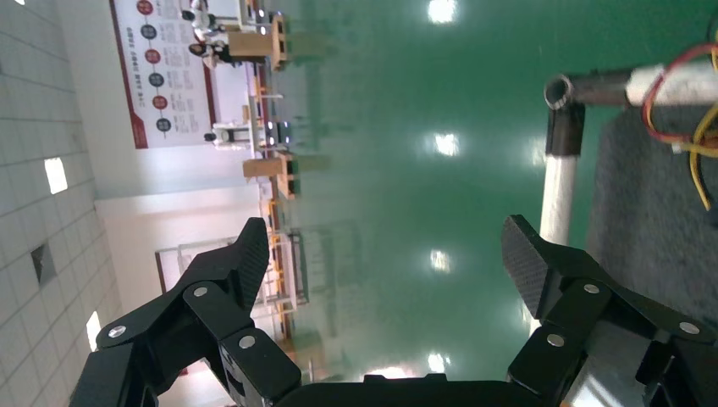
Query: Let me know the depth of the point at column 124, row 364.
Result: The point at column 124, row 364 sits about 8 centimetres away.
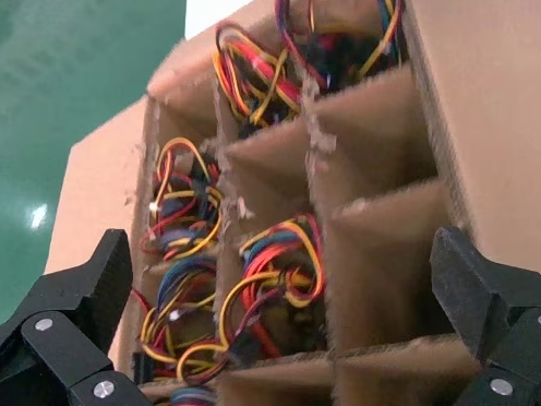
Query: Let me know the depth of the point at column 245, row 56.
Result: The point at column 245, row 56 sits about 39 centimetres away.
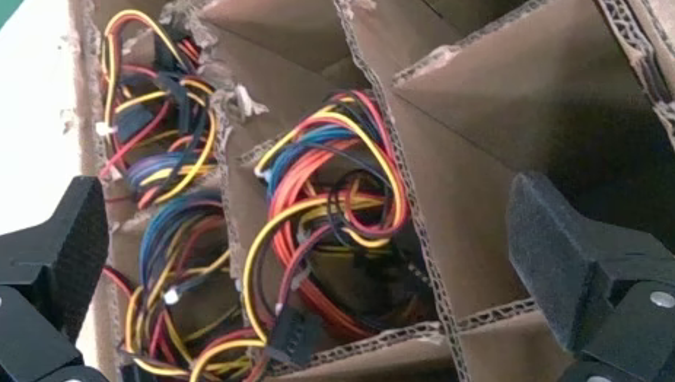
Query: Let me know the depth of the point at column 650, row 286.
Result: The point at column 650, row 286 sits about 12 centimetres away.
